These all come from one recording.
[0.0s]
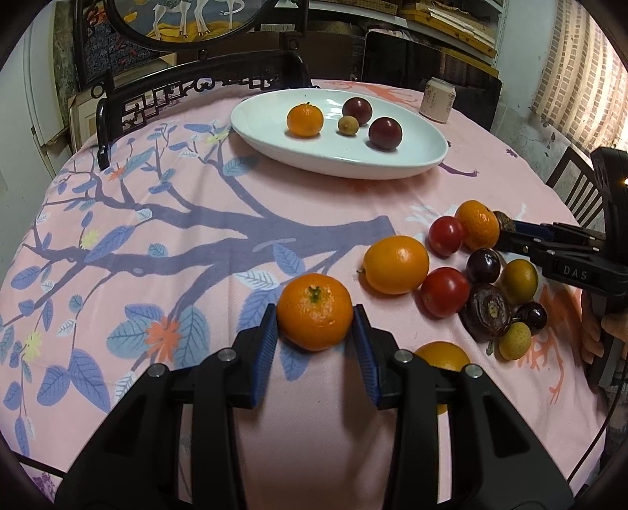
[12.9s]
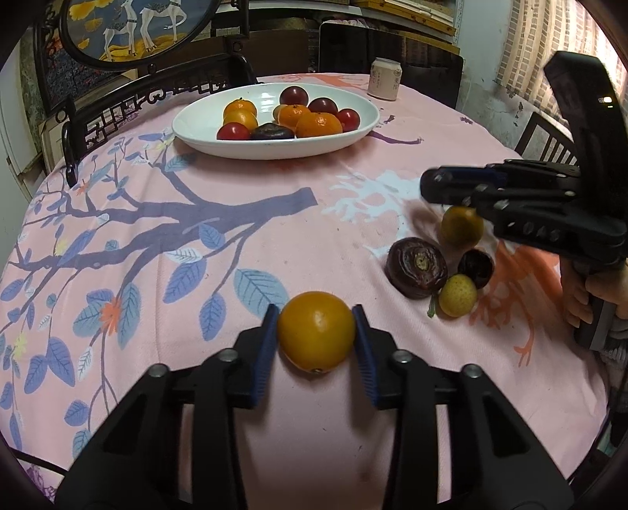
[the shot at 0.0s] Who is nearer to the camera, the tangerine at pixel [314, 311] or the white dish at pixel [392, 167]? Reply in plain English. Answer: The tangerine, by the look of it.
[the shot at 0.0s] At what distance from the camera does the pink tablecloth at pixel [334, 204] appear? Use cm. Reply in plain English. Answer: Roughly 19.1 cm from the viewpoint.
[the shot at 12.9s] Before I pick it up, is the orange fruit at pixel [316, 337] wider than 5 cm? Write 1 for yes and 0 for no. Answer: 0
